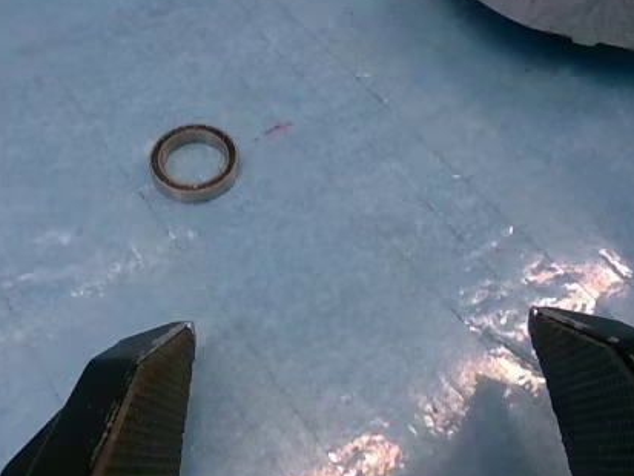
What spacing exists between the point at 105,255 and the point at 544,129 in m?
0.110

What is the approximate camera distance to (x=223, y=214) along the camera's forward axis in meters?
0.135

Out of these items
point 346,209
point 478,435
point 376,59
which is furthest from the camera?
point 376,59

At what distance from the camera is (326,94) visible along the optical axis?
0.513 ft

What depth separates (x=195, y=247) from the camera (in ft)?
0.427

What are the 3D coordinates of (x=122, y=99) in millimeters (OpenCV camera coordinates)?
(-49, -35, 152)

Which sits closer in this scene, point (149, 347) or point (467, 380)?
point (149, 347)

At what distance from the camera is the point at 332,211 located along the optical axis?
0.451ft

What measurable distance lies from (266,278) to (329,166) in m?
0.034

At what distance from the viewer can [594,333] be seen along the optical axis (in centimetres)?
8.6

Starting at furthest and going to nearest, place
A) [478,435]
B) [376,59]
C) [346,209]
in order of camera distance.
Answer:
[376,59] → [346,209] → [478,435]

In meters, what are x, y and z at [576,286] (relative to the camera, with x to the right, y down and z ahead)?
(0.056, 0.011, 0.130)

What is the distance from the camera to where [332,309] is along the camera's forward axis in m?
0.124

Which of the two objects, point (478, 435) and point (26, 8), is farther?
point (26, 8)

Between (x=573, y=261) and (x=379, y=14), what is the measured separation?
0.088 m

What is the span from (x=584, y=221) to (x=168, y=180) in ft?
0.312

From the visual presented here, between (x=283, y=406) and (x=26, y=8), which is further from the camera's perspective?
(x=26, y=8)

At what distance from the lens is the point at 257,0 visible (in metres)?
0.174

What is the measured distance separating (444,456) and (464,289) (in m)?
0.035

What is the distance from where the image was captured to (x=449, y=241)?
0.134 meters

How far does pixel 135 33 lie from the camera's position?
16.5cm

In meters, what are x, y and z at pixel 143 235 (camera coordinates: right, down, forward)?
(-0.038, 0.000, 0.131)
